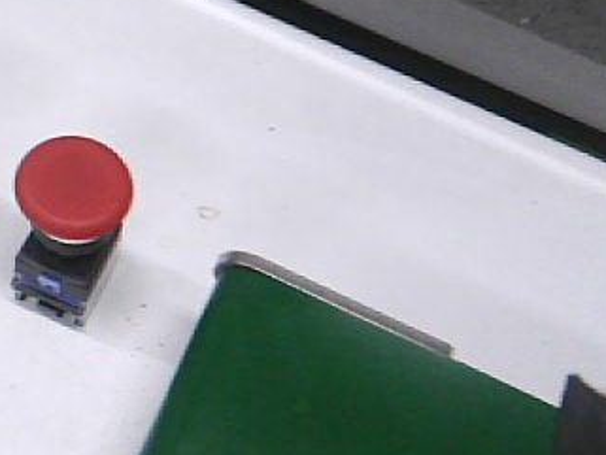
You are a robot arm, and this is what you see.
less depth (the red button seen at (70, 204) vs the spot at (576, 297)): the red button seen at (70, 204)
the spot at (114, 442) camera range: 32.7 cm
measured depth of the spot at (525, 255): 41.6 cm
